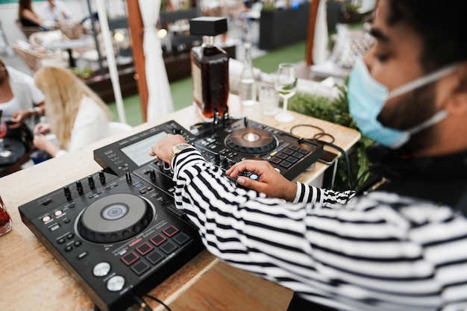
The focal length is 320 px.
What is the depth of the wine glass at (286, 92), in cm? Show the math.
Edges: (286, 63), (285, 122)
Actual size ≈ 26.5 cm
Size in pixels = √((286 − 285)² + (122 − 63)²) = 59 px
Distance from the camera = focal length × actual size / size in pixels = 320 × 26.5 / 59 = 143.7 cm
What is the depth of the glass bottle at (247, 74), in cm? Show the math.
Edges: (247, 42), (247, 106)
Actual size ≈ 31.8 cm
Size in pixels = 106 − 42 = 64 px
Distance from the camera = focal length × actual size / size in pixels = 320 × 31.8 / 64 = 159.0 cm
